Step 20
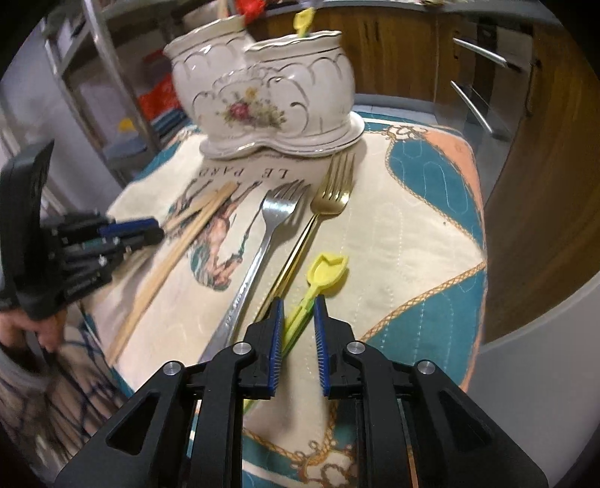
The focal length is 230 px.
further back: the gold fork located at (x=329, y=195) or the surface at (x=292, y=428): The gold fork located at (x=329, y=195).
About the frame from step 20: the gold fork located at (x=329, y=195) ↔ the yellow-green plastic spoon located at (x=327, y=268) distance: 6.6 centimeters.
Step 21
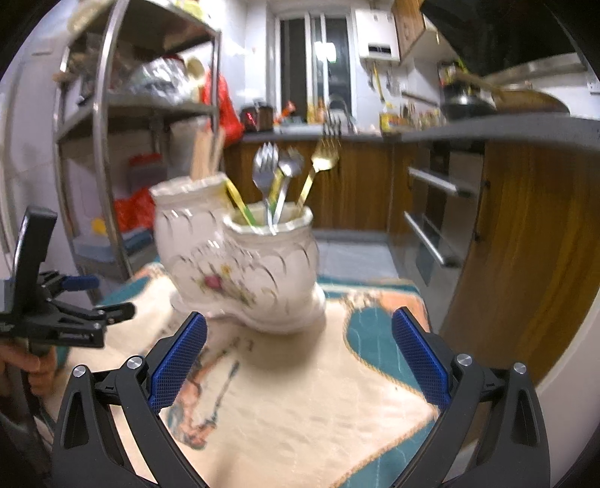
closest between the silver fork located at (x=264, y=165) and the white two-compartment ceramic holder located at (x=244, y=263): The white two-compartment ceramic holder.
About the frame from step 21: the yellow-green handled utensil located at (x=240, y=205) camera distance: 21.7 centimeters.
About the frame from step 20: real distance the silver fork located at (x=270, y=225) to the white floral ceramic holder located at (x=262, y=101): 10.2 centimeters.
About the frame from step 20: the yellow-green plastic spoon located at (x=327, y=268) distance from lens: 13.9 centimeters.
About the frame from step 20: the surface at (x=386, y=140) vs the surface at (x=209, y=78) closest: The surface at (x=209, y=78).
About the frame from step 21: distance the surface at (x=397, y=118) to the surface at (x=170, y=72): 169.9 centimeters.
